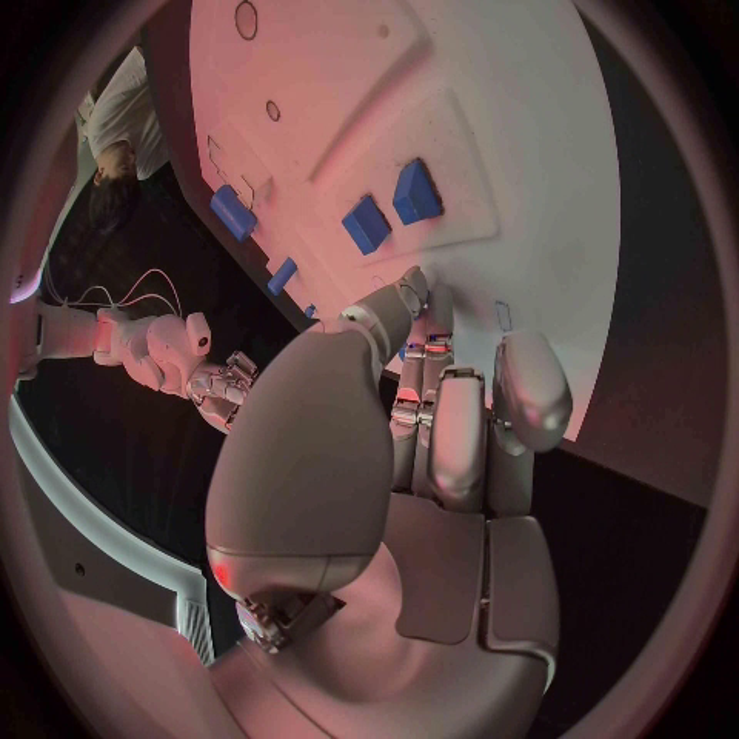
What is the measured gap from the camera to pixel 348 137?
8.3 cm

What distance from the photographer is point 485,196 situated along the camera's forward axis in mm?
67

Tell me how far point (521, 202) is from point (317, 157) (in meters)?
0.110

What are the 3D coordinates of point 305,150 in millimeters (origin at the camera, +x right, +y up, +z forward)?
(-42, 109, 99)

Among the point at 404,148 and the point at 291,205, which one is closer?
the point at 404,148

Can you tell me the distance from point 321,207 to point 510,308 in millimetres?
136

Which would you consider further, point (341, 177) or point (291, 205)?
point (291, 205)

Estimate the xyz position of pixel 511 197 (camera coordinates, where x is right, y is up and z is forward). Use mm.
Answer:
(57, 56, 63)

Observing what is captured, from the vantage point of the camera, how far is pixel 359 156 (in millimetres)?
85

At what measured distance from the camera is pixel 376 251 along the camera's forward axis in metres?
0.133

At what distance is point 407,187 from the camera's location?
7.1 centimetres

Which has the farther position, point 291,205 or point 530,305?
point 291,205

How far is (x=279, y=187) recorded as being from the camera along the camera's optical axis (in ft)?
0.483

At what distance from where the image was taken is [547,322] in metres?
0.091

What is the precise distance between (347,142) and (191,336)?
0.314 metres

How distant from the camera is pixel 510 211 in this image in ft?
0.222

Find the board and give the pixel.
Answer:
(508, 139)

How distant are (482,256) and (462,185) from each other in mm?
35
